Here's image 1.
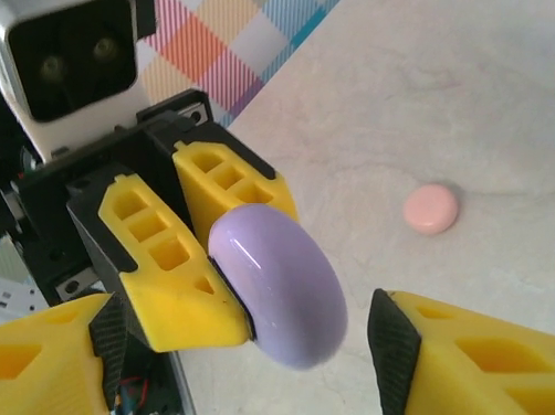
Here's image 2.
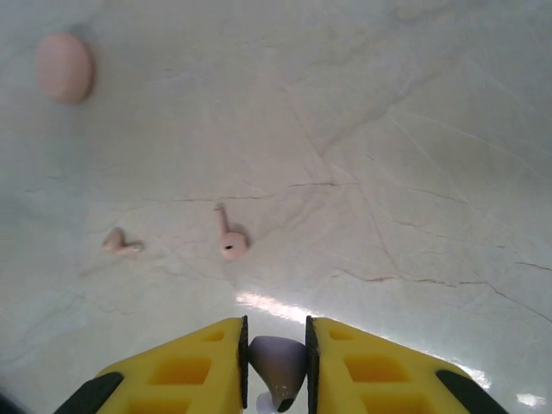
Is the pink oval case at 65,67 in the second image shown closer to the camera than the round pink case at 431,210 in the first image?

yes

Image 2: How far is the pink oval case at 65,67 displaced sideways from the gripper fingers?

left: 149 mm

